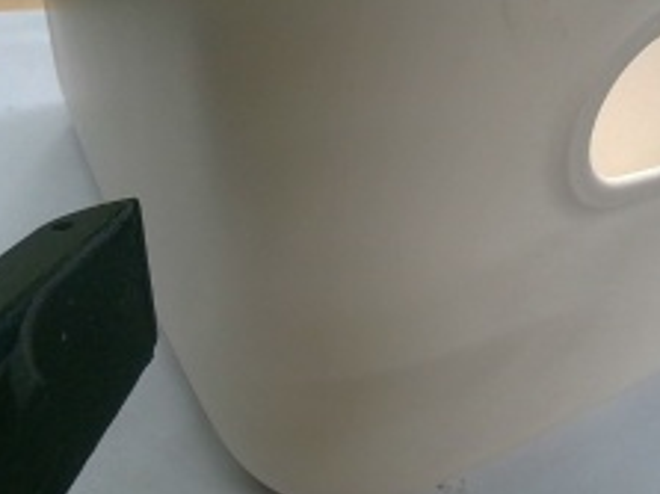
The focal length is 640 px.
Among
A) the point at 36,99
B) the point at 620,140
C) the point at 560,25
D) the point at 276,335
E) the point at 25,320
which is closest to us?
the point at 25,320

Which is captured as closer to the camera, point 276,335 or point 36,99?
point 276,335

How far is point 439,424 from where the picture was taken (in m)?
0.148

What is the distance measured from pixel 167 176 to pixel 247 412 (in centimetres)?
5.5

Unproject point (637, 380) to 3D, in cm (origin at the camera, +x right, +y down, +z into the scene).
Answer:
(9.5, 4.1, 19.1)

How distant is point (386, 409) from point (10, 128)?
242mm

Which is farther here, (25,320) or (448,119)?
(448,119)

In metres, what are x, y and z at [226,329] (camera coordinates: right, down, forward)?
(-0.020, 0.016, 0.130)

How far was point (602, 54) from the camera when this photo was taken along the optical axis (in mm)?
95

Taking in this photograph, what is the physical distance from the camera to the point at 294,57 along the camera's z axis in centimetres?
8.5

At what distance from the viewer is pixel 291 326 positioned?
0.384ft

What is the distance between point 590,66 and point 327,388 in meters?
0.076

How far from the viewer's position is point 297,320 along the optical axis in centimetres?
11.5

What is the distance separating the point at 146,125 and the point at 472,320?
0.073 meters

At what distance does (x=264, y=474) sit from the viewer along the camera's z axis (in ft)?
0.507

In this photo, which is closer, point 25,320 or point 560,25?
point 25,320

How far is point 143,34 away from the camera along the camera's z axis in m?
0.119

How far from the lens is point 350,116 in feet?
0.293

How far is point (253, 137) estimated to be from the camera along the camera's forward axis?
0.096 m

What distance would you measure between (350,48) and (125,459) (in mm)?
133

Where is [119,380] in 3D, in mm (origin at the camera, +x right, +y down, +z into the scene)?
(-26, 17, 86)

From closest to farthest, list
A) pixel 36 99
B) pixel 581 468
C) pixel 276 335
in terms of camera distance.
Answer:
pixel 276 335 → pixel 581 468 → pixel 36 99

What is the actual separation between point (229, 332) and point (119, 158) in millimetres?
79
